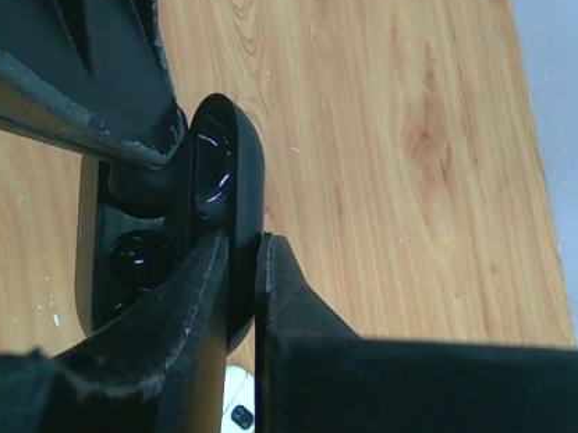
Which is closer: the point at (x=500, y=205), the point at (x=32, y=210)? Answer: The point at (x=32, y=210).
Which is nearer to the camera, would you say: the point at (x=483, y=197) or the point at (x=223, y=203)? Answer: The point at (x=223, y=203).
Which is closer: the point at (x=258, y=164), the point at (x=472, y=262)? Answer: The point at (x=258, y=164).
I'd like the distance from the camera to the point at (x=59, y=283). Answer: About 15.0 inches.
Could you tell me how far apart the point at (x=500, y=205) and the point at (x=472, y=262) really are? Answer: About 2.7 inches.
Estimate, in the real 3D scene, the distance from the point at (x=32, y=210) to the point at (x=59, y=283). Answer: About 2.0 inches.
